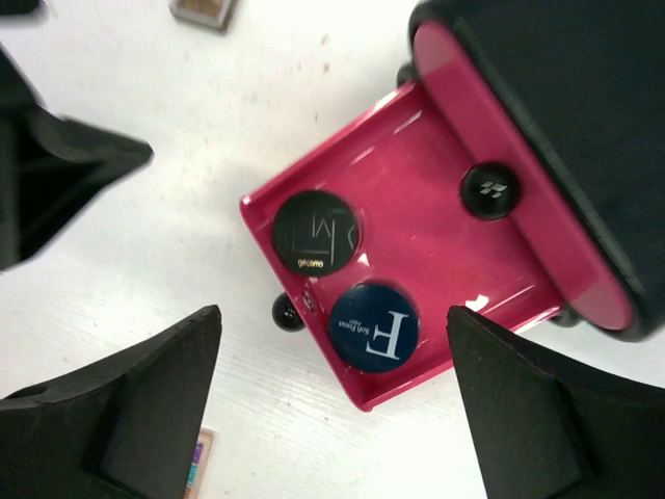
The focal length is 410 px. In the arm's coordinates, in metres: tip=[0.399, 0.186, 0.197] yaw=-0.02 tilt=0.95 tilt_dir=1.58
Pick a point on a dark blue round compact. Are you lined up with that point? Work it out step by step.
Dark blue round compact: pixel (374, 324)
Going straight down, the gripper lands at: (341, 307)
Error right in the image ≈ 0.022 m
Error up in the image ≈ -0.013 m
Image right, in the arm's axes = (cos(yaw), sin(yaw)) = (cos(-0.02), sin(-0.02)) = (1.000, -0.020)
Image up, in the arm's axes = (-sin(yaw), cos(yaw)) = (0.020, 1.000)
Move = error right * image right + error up * image up = 0.022 * (1.000, -0.020) + (-0.013) * (0.020, 1.000) = (0.022, -0.013) m
New position = tip + move = (0.399, 0.186) + (0.022, -0.013) = (0.421, 0.173) m
Length of the move = sqrt(0.022^2 + (-0.013)^2) = 0.026 m
Lined up (within 0.02 m)? 0.026 >= 0.02, so no
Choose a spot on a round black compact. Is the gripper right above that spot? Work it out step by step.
Round black compact: pixel (317, 233)
Going straight down, the gripper lands at: (341, 307)
Error right in the image ≈ -0.016 m
Error up in the image ≈ 0.051 m
Image right, in the arm's axes = (cos(yaw), sin(yaw)) = (cos(-0.02), sin(-0.02)) = (1.000, -0.020)
Image up, in the arm's axes = (-sin(yaw), cos(yaw)) = (0.020, 1.000)
Move = error right * image right + error up * image up = -0.016 * (1.000, -0.020) + 0.051 * (0.020, 1.000) = (-0.015, 0.051) m
New position = tip + move = (0.399, 0.186) + (-0.015, 0.051) = (0.384, 0.237) m
Length of the move = sqrt((-0.015)^2 + 0.051^2) = 0.053 m
Lined up (within 0.02 m)? 0.053 >= 0.02, so no
